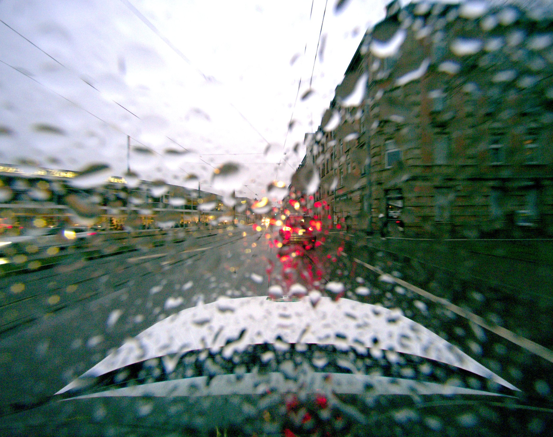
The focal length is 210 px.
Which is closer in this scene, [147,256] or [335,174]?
[147,256]

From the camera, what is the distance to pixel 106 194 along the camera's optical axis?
83.6 ft

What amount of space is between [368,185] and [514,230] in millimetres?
10231

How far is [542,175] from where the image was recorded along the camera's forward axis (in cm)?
1434

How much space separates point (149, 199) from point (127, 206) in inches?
146

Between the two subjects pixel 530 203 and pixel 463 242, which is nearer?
pixel 463 242

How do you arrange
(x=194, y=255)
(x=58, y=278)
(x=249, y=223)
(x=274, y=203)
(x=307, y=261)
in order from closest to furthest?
(x=58, y=278) < (x=194, y=255) < (x=307, y=261) < (x=249, y=223) < (x=274, y=203)

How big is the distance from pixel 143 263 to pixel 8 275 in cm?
320

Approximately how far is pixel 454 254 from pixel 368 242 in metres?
4.17

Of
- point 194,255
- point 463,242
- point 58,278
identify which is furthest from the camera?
point 463,242

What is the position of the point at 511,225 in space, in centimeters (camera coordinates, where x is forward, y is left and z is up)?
(1446, -1614, -53)

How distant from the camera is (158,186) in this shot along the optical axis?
31.0 metres

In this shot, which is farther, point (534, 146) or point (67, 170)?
point (67, 170)

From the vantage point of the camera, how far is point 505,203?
47.9ft

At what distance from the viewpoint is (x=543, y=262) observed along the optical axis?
20.5ft

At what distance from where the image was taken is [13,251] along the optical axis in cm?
1108

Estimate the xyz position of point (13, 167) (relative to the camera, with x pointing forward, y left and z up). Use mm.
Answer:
(20457, 26402, 4878)

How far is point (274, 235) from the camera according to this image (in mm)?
9633

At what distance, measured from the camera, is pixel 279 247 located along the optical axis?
9.70m

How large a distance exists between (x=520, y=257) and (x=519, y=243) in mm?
5963

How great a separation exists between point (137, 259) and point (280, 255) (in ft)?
18.9

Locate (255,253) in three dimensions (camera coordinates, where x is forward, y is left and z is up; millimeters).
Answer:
(9299, 1107, -1588)

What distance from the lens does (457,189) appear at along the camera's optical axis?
14.2 m
